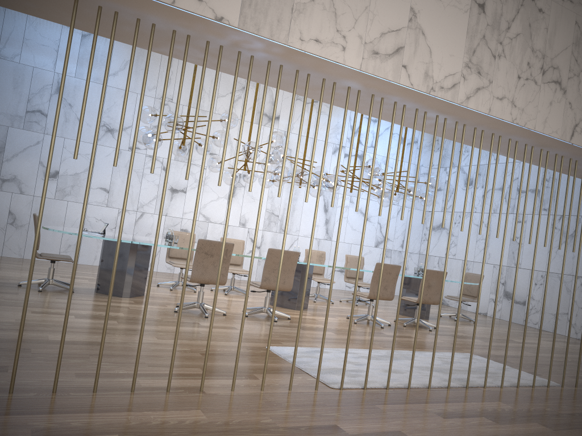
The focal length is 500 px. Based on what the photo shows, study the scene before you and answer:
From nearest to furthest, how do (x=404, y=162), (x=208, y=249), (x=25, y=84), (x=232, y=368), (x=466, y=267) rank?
(x=232, y=368) → (x=208, y=249) → (x=25, y=84) → (x=466, y=267) → (x=404, y=162)

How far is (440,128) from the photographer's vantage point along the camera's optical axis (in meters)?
5.12

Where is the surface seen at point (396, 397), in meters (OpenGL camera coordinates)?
(0.87, -1.48, -4.14)

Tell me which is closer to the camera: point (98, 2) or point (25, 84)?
point (98, 2)

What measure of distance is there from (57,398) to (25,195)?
7.93 m

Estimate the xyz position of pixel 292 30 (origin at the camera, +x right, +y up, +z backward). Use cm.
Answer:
(1, 131, -352)

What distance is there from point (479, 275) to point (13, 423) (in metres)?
9.59

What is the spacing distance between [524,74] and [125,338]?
4.47 m

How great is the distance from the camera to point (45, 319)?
5.06 m

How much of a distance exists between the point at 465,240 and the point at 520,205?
5.87 feet

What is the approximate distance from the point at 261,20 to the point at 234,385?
2.59 meters

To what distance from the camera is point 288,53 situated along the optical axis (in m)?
3.66

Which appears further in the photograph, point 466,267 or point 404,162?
point 404,162

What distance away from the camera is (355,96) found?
4484 millimetres

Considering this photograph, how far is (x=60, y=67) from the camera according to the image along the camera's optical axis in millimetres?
10080

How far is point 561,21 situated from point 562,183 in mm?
7004

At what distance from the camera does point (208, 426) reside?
9.79ft

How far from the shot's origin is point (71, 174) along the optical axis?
10.2 metres

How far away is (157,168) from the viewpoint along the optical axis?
11020mm

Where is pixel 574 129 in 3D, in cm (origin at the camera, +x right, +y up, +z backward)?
(279, 87, -497)

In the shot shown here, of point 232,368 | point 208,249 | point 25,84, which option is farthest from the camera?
point 25,84

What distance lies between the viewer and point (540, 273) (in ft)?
36.3
